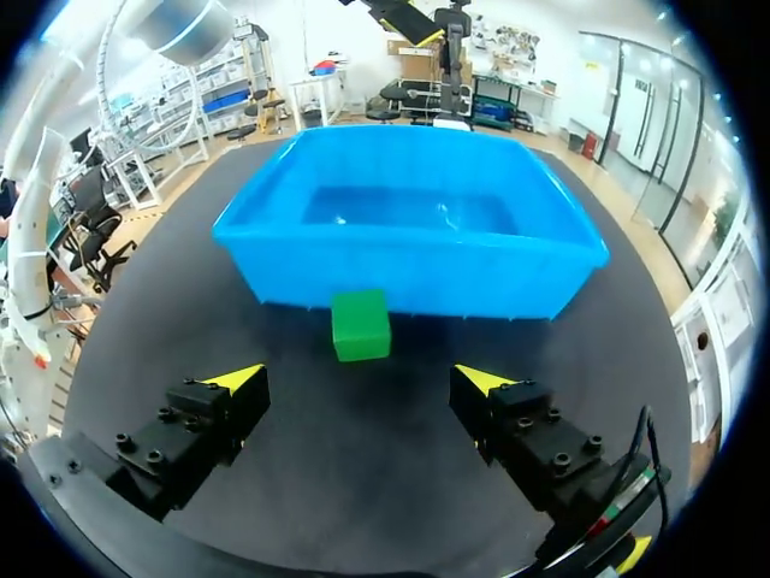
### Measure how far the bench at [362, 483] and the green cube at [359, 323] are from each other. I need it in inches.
3.4

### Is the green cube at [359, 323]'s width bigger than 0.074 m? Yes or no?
no

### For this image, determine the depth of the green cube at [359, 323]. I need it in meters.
0.131

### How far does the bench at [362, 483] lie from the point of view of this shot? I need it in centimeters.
9.8

